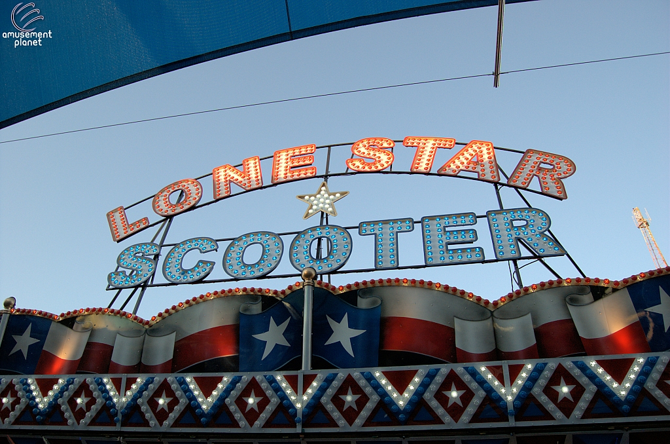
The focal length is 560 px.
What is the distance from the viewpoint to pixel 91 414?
9539 millimetres

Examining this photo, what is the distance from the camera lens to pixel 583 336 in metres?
9.70

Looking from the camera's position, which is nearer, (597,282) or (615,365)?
(615,365)

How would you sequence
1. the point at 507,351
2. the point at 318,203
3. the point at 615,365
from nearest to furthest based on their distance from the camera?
the point at 615,365 < the point at 507,351 < the point at 318,203

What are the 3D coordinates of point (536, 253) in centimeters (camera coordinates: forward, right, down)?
(1295, 466, 73)

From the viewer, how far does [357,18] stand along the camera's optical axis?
349 inches

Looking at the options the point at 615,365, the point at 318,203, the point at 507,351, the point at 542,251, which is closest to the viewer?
the point at 615,365

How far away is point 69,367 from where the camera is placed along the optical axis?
11.4 metres

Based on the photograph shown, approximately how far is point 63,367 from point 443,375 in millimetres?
7678

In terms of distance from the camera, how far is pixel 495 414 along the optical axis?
27.2 feet

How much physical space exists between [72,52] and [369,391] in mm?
7168

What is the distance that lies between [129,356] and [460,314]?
6.56 meters

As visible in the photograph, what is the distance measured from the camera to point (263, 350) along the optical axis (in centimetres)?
1039

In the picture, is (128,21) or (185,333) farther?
(185,333)

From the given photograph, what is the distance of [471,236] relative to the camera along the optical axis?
522 inches

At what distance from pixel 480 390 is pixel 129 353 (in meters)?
6.92

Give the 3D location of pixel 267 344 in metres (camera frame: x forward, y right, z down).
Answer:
(10.39, -1.24, 2.27)

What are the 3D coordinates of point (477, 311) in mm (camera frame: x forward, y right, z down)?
(10258, 2615, 1634)

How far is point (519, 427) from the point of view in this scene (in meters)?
8.16

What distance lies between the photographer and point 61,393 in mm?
9828

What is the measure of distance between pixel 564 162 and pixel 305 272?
368 inches

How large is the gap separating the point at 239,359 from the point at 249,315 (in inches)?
32.7

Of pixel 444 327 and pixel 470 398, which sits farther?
pixel 444 327
